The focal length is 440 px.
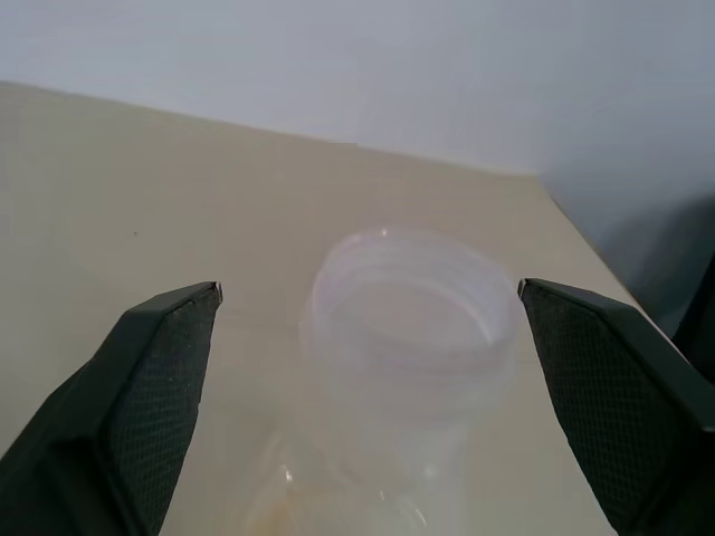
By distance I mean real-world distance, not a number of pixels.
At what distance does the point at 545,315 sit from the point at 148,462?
79mm

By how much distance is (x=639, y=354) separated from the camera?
0.212 feet

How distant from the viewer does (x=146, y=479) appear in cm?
6.5

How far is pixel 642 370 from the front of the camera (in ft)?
0.206

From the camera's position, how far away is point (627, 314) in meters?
0.073

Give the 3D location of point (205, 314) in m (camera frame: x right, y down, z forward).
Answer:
(-0.031, 0.010, 0.094)

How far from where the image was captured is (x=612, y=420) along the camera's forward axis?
0.069 m

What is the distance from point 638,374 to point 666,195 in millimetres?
936

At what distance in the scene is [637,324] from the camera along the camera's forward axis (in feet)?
0.231

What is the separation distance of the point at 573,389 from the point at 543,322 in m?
0.017

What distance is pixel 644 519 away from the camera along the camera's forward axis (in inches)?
2.46

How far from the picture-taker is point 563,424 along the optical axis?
3.31 inches

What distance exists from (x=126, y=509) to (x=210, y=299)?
1.80 inches

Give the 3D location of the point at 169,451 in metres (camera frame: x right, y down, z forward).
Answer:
(-0.030, 0.030, 0.072)

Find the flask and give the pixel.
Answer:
(403,370)
